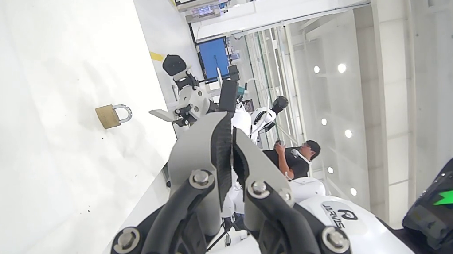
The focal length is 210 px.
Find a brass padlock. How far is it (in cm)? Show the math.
Position in the image: (106, 113)
Edges: (112, 105), (117, 126)
Span in pixels = sqrt((117 - 112)^2 + (126 - 105)^2) = 22 px
Physical span: about 4.4 cm
Depth = focal length * physical span / span in pixels = 210 * 4.4 / 22 = 42.0 cm
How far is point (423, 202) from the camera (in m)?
0.427
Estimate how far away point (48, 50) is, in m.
0.319
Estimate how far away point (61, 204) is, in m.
0.282
